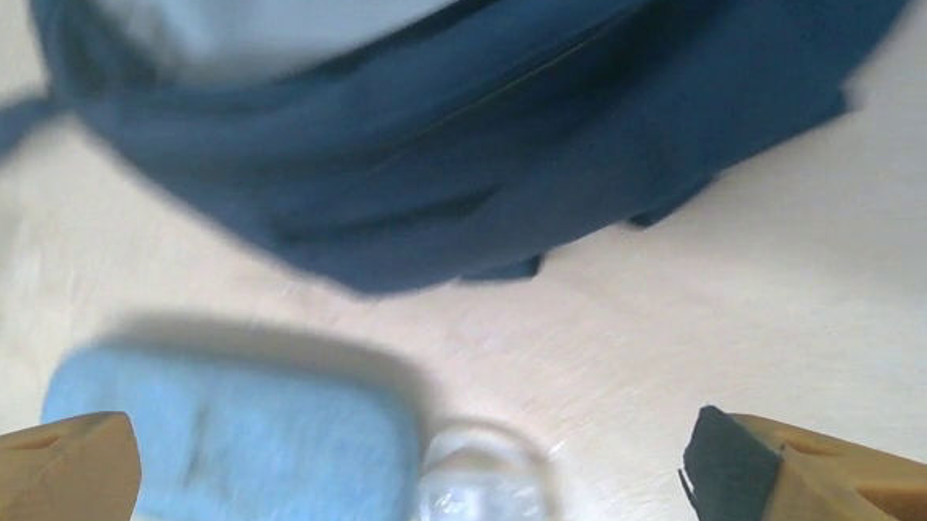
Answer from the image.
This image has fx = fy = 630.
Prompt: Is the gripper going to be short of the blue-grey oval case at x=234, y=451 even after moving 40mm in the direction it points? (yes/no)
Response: yes

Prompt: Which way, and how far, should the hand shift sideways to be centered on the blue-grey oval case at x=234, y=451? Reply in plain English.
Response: Laterally, the blue-grey oval case at x=234, y=451 lies away from the gripper tips by 6.2cm to the left.

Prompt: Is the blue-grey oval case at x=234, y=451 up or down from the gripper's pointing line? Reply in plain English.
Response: For pointing at the blue-grey oval case at x=234, y=451, the required vertical shift in the gripper's frame is down.

